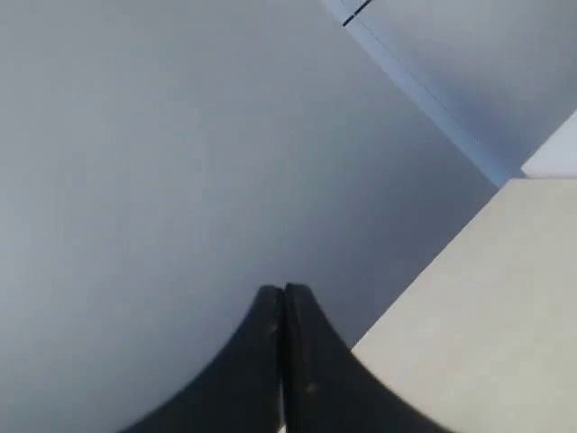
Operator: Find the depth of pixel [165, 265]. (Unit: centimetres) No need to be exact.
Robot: 83 centimetres
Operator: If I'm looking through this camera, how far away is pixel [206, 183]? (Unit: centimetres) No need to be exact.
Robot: 84 centimetres
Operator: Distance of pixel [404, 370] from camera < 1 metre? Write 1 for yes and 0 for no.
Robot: 1
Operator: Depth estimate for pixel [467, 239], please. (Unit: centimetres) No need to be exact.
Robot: 65 centimetres
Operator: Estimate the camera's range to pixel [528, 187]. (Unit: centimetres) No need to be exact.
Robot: 63 centimetres
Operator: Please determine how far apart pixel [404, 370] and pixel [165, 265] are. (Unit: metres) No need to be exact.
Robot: 0.48 metres
